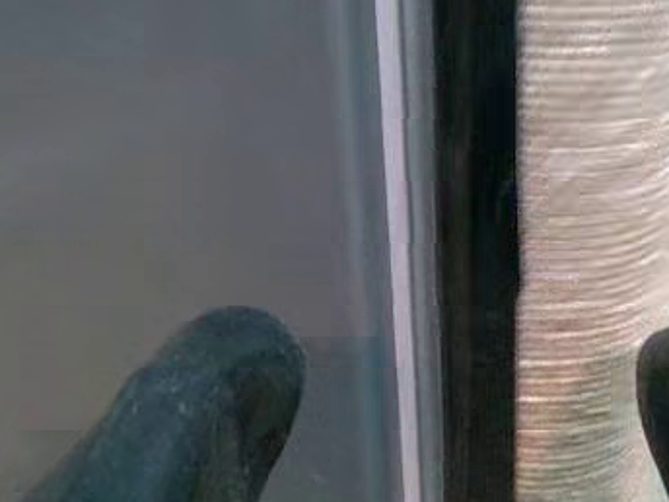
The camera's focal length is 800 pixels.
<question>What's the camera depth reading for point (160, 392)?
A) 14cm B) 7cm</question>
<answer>B</answer>
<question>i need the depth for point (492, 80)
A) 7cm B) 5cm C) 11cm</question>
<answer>C</answer>
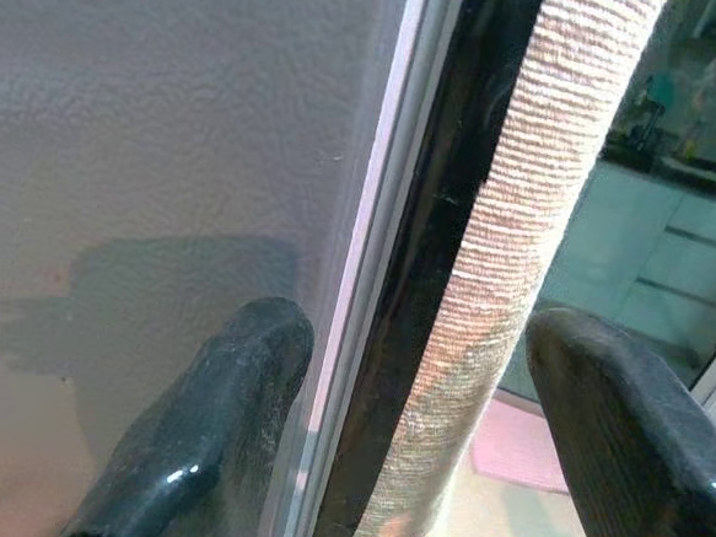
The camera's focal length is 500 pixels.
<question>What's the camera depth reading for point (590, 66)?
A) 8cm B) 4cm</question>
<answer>A</answer>
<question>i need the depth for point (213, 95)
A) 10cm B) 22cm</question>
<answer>A</answer>
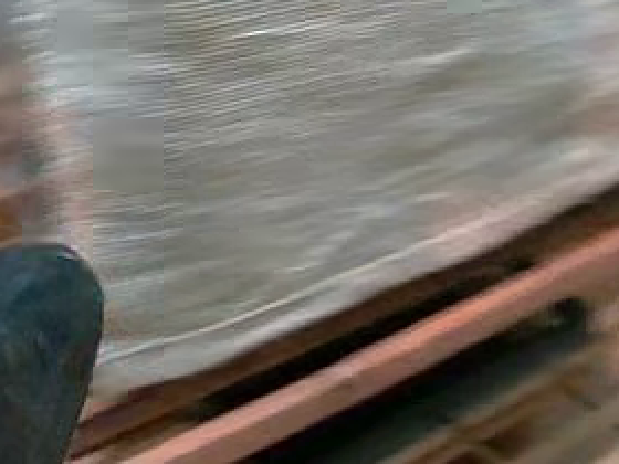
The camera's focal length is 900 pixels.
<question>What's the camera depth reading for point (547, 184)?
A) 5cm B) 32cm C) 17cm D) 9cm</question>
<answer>B</answer>
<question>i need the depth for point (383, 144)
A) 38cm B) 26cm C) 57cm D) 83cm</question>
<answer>B</answer>
